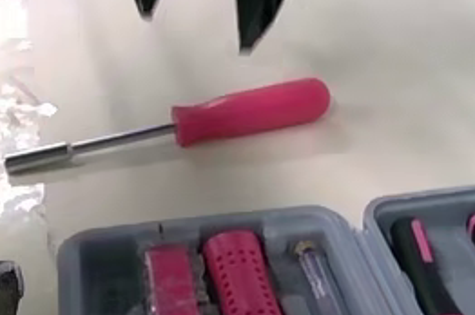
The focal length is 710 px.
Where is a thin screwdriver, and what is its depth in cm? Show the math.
Location: (290, 104)
Endpoints: (3, 161), (329, 96)
Apparent size = √((329 - 3)² + (161 - 96)²) = 332 px
Real size ≈ 17.2 cm
Distance = focal length × real size / apparent size = 710 × 17.2 / 332 = 36.8 cm
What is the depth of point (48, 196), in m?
0.34
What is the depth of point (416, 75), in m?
0.43
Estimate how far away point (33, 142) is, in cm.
37.9
